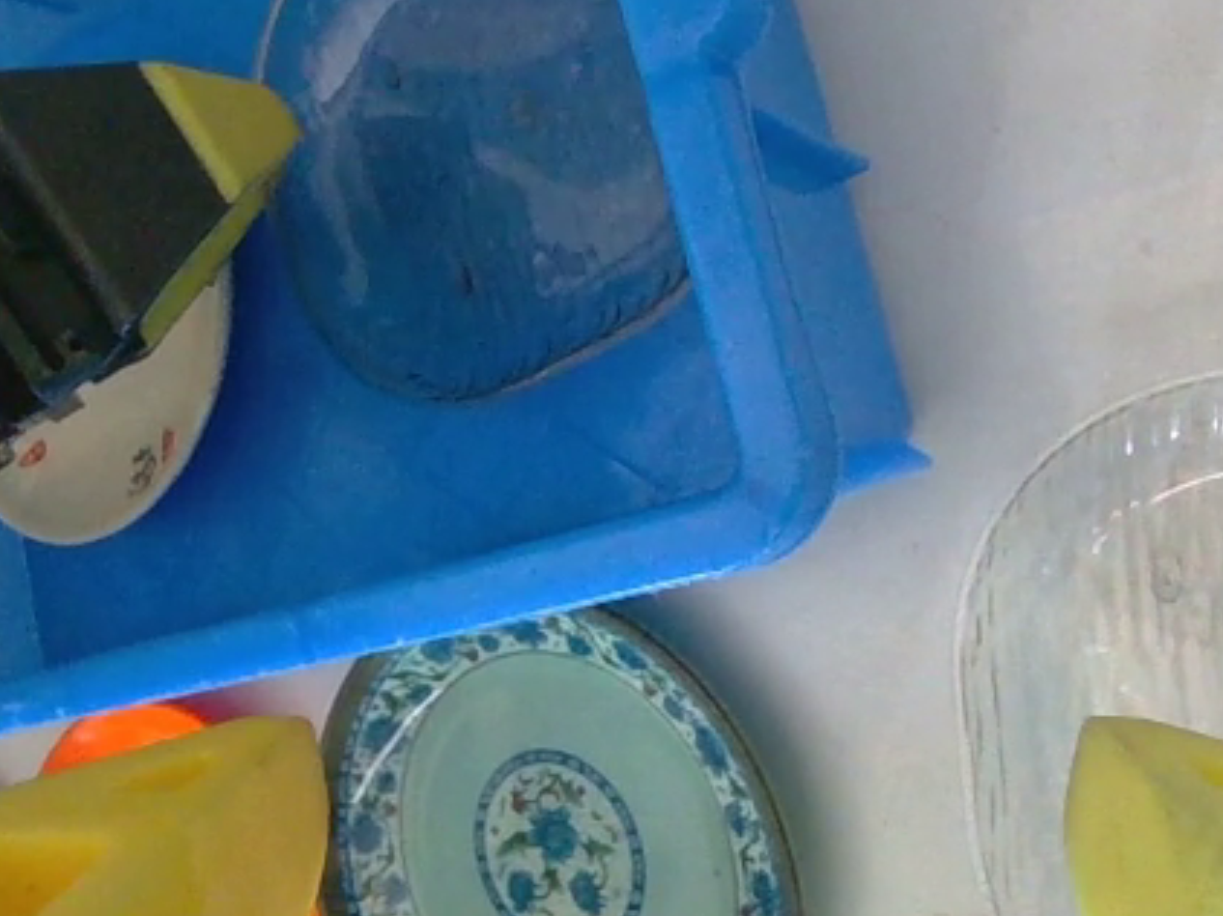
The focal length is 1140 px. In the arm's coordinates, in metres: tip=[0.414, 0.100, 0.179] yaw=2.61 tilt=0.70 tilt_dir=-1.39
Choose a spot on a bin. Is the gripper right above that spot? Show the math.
Bin: at (705, 137)
Going straight down, the gripper lands at: (1072, 561)
Error right in the picture ≈ -0.034 m
Error up in the picture ≈ 0.070 m
Picture right, in the arm's axes = (cos(yaw), sin(yaw)) = (cos(2.61), sin(2.61)) = (-0.862, 0.507)
Picture up, in the arm's axes = (-sin(yaw), cos(yaw)) = (-0.507, -0.862)
Move = error right · picture right + error up · picture up = -0.034 · (-0.862, 0.507) + 0.070 · (-0.507, -0.862) = (-0.006, -0.078) m
Goal = tip + move = (0.414, 0.100) + (-0.006, -0.078) = (0.408, 0.022) m
Distance to move = √((-0.006)² + (-0.078)²) = 0.078 m
Lined up (within 0.02 m)? 0.078 ≥ 0.02, so no
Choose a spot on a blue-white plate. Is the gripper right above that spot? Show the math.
Blue-white plate: at (557, 836)
Going straight down, the gripper lands at: (1072, 561)
Error right in the picture ≈ -0.129 m
Error up in the picture ≈ -0.079 m
Picture right, in the arm's axes = (cos(yaw), sin(yaw)) = (cos(2.61), sin(2.61)) = (-0.862, 0.507)
Picture up, in the arm's axes = (-sin(yaw), cos(yaw)) = (-0.507, -0.862)
Move = error right · picture right + error up · picture up = -0.129 · (-0.862, 0.507) + (-0.079) · (-0.507, -0.862) = (0.151, 0.003) m
Goal = tip + move = (0.414, 0.100) + (0.151, 0.003) = (0.565, 0.103) m
Distance to move = √(0.151² + 0.003²) = 0.151 m
Lined up (within 0.02 m)? 0.151 ≥ 0.02, so no
